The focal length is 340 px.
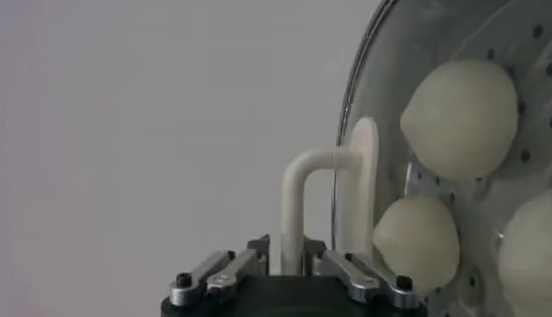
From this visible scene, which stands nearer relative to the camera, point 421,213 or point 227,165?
point 421,213

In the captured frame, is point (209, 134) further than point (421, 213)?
Yes

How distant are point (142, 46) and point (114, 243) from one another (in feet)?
0.985

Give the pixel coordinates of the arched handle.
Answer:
(296,202)

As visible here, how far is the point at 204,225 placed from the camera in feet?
1.661

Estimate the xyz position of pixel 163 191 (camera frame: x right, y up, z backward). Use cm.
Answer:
(-17.0, -5.0, -50.2)

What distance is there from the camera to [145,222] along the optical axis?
49.8cm

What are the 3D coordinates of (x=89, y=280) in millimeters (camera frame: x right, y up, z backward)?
(-278, -183, -490)

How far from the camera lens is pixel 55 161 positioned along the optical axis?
1.617ft

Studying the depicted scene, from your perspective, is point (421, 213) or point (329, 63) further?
point (329, 63)

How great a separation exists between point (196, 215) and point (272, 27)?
31.3 centimetres

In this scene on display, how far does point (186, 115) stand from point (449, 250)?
0.398 metres

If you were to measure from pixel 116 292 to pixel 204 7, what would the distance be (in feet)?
1.484

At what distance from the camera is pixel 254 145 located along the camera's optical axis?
0.517 m

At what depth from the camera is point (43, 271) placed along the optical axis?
0.485 meters

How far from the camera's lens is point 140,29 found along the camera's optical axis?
1.668 feet

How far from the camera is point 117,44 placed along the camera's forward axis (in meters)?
0.505

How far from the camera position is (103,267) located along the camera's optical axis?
0.492 m
